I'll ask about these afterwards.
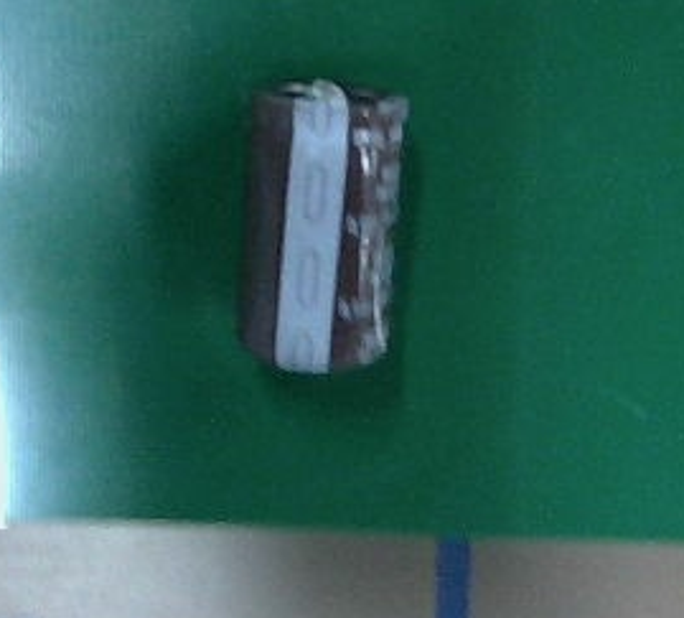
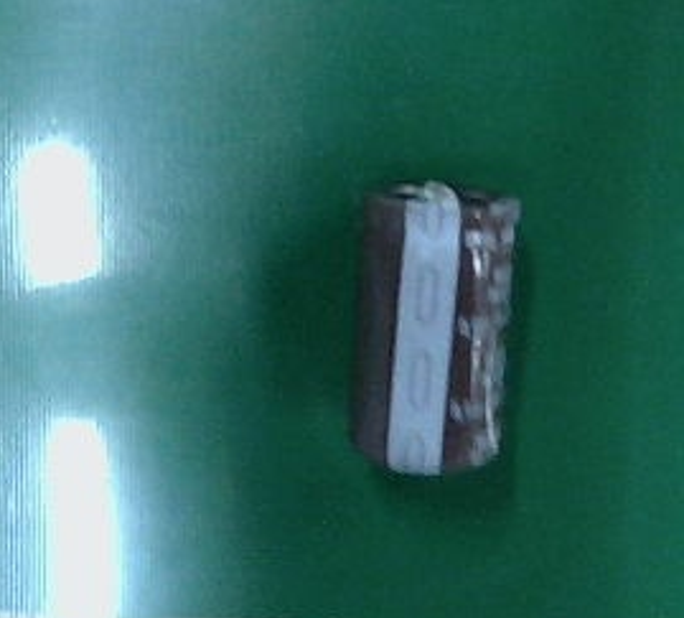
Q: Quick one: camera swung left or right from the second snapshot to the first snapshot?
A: right
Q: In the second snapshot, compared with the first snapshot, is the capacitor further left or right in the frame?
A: right
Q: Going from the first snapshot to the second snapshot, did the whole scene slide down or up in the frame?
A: down
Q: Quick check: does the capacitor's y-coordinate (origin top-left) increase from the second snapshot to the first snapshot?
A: no
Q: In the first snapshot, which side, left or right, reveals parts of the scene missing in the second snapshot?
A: right
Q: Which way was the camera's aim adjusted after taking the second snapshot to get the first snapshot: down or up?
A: down
